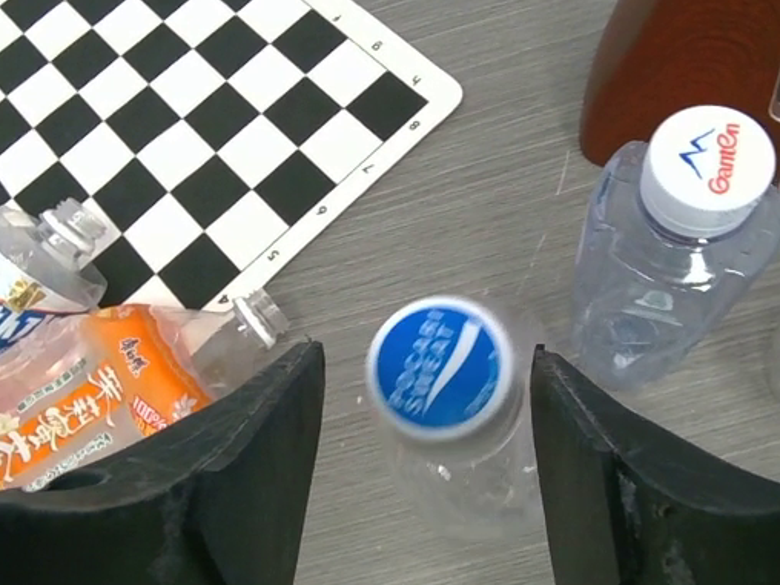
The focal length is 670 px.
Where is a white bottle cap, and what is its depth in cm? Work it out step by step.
Position in the image: (711, 154)
Endpoints: (667, 226), (742, 114)
Size in pixels = sqrt((742 - 667)**2 + (226 - 114)**2) = 135 px
Actual size ~ 3.4 cm
Depth = focal length * actual size / size in pixels = 670 * 3.4 / 135 = 16.9 cm
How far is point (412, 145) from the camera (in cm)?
38.7
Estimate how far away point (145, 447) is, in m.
0.090
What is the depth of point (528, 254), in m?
0.358
